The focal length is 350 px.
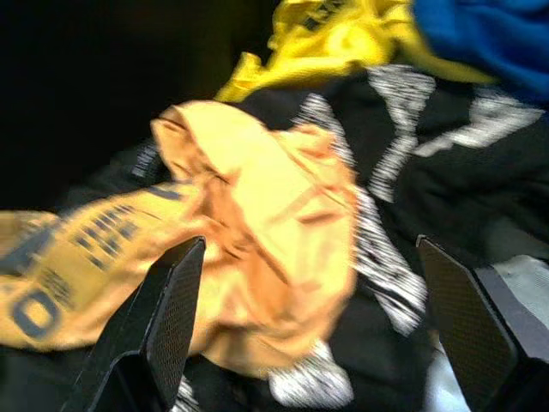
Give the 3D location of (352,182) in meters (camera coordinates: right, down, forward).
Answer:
(0.046, -0.011, 0.204)

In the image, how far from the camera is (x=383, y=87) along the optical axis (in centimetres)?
21.9

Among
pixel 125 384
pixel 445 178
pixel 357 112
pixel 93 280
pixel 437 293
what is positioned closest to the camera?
pixel 125 384

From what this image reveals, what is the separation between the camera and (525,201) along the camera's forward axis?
189 millimetres

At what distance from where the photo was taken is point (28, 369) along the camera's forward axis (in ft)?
0.484

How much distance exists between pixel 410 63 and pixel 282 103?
0.283 ft

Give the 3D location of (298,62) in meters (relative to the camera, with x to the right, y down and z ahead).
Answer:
(0.017, -0.096, 0.238)

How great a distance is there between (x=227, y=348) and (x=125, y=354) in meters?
0.106

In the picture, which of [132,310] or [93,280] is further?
[93,280]

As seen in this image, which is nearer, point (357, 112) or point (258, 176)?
point (258, 176)

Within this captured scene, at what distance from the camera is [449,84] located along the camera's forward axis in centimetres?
20.9

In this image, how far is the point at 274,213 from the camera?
16.8cm

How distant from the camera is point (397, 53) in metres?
0.227

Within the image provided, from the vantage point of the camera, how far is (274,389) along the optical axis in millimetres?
167

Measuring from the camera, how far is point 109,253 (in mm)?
152

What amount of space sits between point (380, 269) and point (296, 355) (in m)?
0.063

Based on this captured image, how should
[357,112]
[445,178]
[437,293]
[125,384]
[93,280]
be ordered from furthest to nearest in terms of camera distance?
1. [357,112]
2. [445,178]
3. [93,280]
4. [437,293]
5. [125,384]

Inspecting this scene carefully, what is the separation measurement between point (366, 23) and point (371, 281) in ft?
0.571

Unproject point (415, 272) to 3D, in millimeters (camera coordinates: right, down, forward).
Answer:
(78, 39, 189)

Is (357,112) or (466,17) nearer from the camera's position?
(466,17)

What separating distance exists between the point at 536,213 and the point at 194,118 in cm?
19.9

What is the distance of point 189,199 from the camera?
0.174 m

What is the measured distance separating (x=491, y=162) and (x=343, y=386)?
133 millimetres
